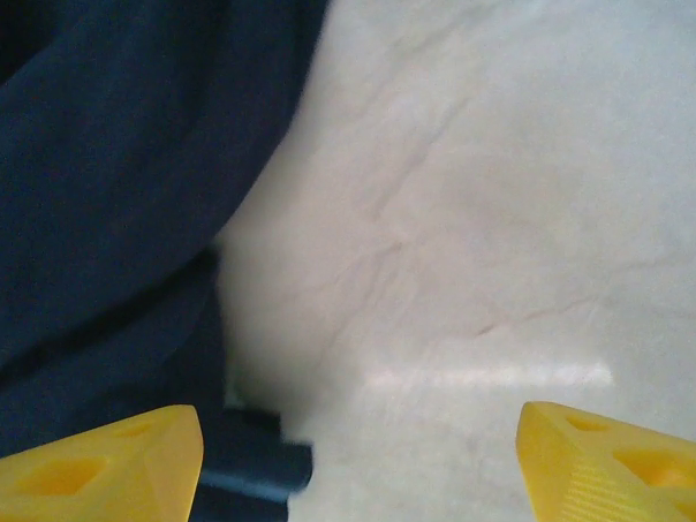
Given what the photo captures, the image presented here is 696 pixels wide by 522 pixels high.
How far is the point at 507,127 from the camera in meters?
0.175

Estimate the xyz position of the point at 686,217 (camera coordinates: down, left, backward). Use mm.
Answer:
(-16, -124, -164)

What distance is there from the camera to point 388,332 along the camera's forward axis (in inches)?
8.66

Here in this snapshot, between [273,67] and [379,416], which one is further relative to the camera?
[379,416]

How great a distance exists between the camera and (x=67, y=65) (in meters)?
0.184

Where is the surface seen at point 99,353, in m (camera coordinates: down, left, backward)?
(0.039, 0.104, -0.189)

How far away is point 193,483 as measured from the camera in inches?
3.59

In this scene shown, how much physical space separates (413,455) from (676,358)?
0.130 metres

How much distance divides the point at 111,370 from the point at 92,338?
0.052 feet

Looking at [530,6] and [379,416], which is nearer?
[530,6]

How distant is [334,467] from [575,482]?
0.210 metres

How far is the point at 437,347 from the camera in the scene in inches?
8.41

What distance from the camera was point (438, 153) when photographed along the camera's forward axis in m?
0.187

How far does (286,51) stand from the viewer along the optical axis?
0.188 metres

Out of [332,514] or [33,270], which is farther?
[332,514]

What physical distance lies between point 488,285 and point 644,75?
9.6 cm

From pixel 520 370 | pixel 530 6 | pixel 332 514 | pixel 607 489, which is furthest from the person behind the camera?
pixel 332 514

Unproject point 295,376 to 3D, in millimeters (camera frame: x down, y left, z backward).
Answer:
(63, 29, -248)

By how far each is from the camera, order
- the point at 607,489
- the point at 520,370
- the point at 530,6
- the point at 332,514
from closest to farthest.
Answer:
the point at 607,489, the point at 530,6, the point at 520,370, the point at 332,514

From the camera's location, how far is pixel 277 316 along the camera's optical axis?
0.785 feet

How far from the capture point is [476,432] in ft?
0.724

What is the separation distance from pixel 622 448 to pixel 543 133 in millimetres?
132

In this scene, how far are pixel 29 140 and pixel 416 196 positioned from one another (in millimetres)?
159
